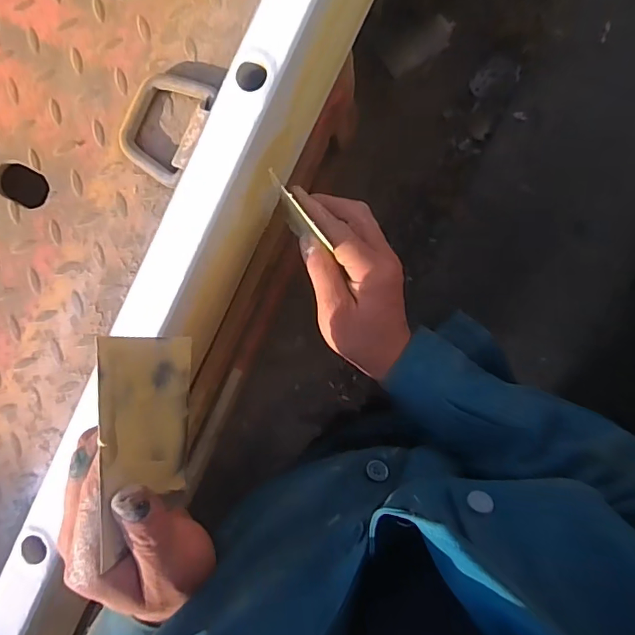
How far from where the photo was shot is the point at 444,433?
0.401m

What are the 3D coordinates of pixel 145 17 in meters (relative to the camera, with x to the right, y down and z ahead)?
(-0.146, -0.254, 0.401)

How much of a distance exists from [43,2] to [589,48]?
1.463 meters

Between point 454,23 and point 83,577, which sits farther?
point 454,23

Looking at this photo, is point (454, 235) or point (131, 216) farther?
point (454, 235)

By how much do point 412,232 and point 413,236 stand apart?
13 mm

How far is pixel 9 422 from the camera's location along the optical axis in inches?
17.10

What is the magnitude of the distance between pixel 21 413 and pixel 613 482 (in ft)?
1.645

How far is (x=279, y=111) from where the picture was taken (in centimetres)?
36.0

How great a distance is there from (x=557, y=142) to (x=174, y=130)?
4.361 ft

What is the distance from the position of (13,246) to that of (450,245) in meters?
1.205

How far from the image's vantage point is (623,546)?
0.782ft

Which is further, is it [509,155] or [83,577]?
[509,155]

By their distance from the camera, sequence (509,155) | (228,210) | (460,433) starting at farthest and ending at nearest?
1. (509,155)
2. (460,433)
3. (228,210)

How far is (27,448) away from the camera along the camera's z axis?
43.3cm

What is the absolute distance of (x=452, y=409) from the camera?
38.5 cm

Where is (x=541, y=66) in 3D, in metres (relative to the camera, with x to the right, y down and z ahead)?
(0.631, -0.708, 1.332)

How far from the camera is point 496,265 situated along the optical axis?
1397mm

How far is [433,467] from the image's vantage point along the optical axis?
402 millimetres

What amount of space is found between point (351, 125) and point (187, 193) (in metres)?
0.803

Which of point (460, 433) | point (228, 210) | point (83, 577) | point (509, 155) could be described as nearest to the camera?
point (83, 577)

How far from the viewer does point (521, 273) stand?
4.462 feet

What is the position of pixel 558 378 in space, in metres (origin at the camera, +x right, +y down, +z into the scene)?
(0.649, 0.165, 1.272)
